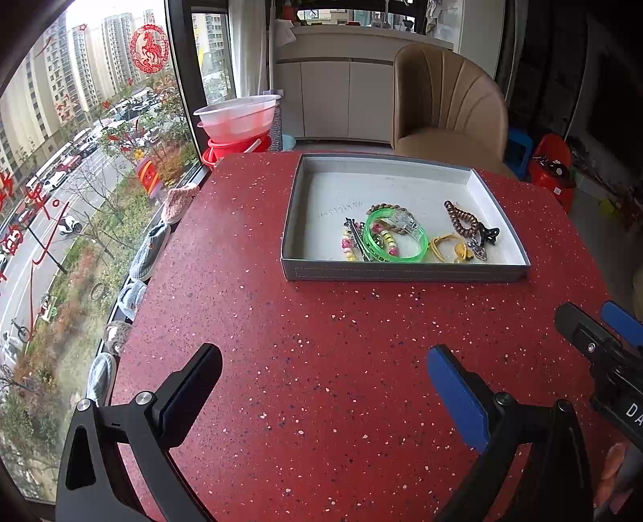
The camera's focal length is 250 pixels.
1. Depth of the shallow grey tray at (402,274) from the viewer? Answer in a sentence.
Its depth is about 23.7 centimeters.
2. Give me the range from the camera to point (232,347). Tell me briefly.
About 21.1 centimeters from the camera.
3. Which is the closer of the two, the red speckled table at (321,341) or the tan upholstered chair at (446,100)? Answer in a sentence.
The closer one is the red speckled table.
